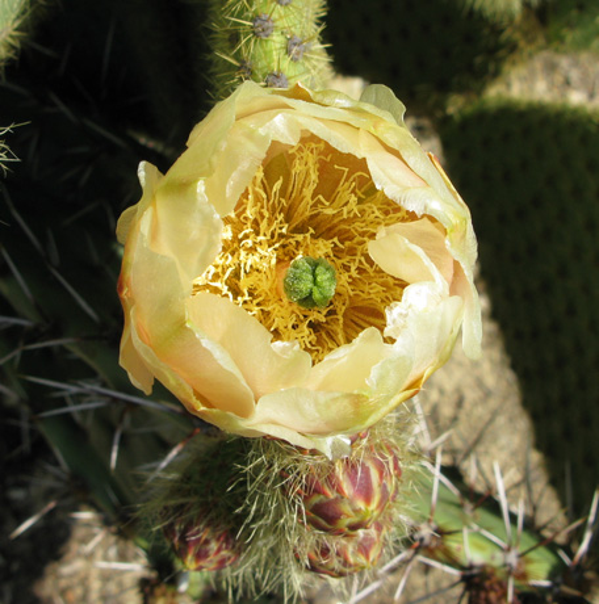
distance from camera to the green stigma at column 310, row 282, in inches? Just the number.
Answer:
7.7
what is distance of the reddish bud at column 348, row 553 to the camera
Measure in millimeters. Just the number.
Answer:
198
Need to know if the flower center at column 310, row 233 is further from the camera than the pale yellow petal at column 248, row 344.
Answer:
Yes
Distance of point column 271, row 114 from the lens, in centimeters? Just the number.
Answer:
17.8
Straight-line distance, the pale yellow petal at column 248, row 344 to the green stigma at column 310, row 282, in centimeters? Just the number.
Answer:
2.8
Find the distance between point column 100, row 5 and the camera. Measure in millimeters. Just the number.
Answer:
269
